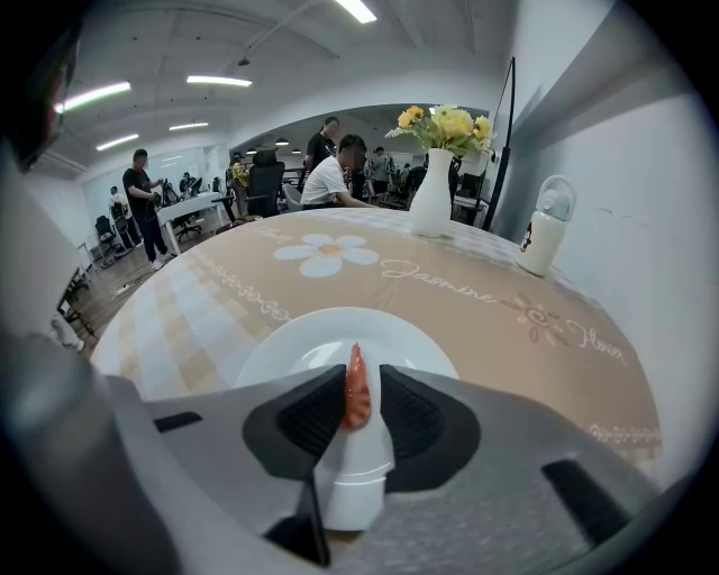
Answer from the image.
(1) what is distance of the surface at (499, 228) to the camera
Solution: Estimated at 151.5 cm.
(2) For the small orange shrimp at (354, 388) and the surface at (214, 225), whose distance to the camera is larger?
Solution: The surface at (214, 225), it's more distant.
(3) The white plate at (296, 340) is how far from the camera?
Solution: I'd estimate 13.5 cm.
(4) Please compare the surface at (337, 206) and the surface at (515, 312) and say which is nearer to the camera.
Solution: Looks like the surface at (515, 312).
(5) Of the surface at (205, 267) and the surface at (339, 438), which one is farther from the camera?
Solution: The surface at (205, 267) is the farther one.
